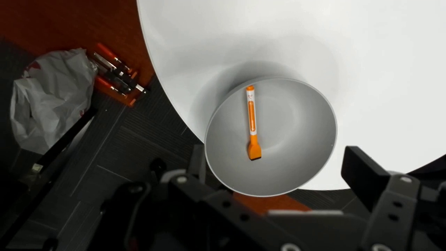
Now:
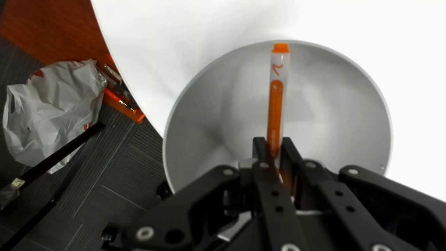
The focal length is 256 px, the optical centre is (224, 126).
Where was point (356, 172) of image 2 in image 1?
on the gripper
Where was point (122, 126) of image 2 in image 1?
[114, 110]
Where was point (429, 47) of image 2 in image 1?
[362, 67]
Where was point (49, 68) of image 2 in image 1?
[44, 59]
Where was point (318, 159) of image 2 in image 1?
[294, 139]
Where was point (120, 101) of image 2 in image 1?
[112, 87]
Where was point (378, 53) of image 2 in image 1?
[331, 71]
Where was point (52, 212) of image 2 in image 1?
[49, 193]
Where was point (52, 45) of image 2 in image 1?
[39, 34]
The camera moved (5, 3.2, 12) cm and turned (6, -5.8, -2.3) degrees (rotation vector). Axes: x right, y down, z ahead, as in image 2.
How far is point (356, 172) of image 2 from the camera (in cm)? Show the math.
In image 1: it moves with the camera, so can't triangulate
Depth: about 11.9 cm
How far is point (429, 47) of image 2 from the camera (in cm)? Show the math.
In image 1: (362, 67)
Lens distortion: small
Without the rotation = (362, 67) rotated by (-6, 5.8, 2.3) degrees = (396, 98)
Disparity in y = 98 - 47 = 51 px
Pixels from centre = 98 - 126 = -28 px
Depth = (focal length * move down - pixels from centre * move ahead) / disparity = (256 * 3.2 - (-28) * 12) / 51 = (819.2 - (-336)) / 51 = 1155.2 / 51 = 22.7 cm
